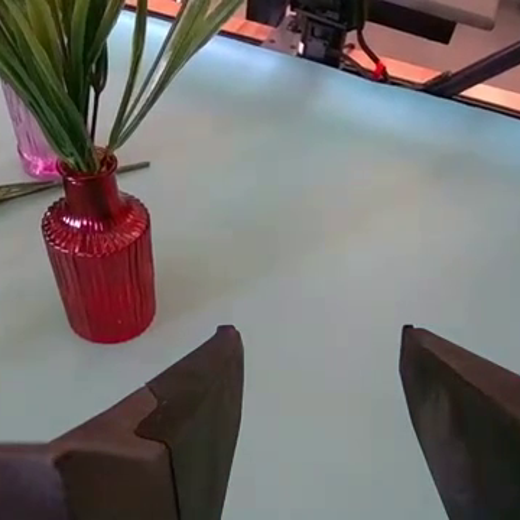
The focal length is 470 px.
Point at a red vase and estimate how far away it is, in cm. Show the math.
Location: (97, 221)
Opposite edges: (52, 264), (148, 239)
Apparent size = sqrt((148 - 52)^2 + (264 - 239)^2) = 99 px
Real size: about 5.5 cm
Depth = focal length * real size / apparent size = 470 * 5.5 / 99 = 26.1 cm
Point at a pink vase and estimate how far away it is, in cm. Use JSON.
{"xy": [36, 153], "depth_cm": 39.6}
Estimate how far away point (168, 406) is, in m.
0.068
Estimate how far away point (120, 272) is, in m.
0.266
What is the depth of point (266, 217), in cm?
41.7
